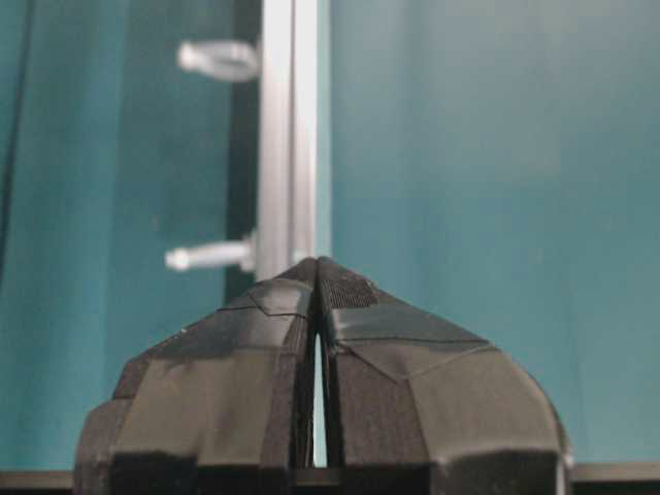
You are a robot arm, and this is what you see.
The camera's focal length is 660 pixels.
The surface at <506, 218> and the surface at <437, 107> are 0.08 metres apart.
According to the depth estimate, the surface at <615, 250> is 0.40 metres from the camera.
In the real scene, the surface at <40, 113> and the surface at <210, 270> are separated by 0.15 metres, point to point.
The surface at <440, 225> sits 0.40 metres from the camera.
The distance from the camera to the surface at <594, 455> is 0.38 metres.
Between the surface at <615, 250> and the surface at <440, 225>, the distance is 0.11 metres.
